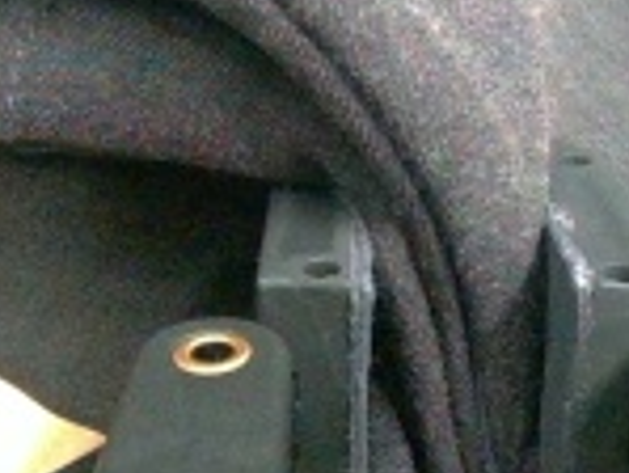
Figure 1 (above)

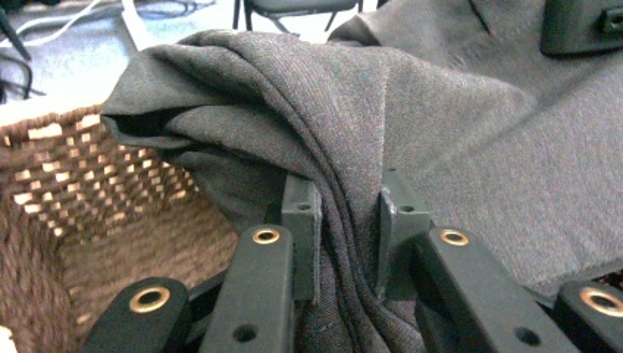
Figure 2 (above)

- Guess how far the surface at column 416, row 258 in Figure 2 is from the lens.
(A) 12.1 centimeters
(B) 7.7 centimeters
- B
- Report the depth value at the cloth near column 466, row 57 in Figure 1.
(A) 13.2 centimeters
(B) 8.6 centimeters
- B
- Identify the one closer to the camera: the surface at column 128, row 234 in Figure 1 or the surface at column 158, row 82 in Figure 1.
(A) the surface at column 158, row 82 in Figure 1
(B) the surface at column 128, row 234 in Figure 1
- A
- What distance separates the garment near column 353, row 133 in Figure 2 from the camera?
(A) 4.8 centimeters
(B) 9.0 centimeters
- B
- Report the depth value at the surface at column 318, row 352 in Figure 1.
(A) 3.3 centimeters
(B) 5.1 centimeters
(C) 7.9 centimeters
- C
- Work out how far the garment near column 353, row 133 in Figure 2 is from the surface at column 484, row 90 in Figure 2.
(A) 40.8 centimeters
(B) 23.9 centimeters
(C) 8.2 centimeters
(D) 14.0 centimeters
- C
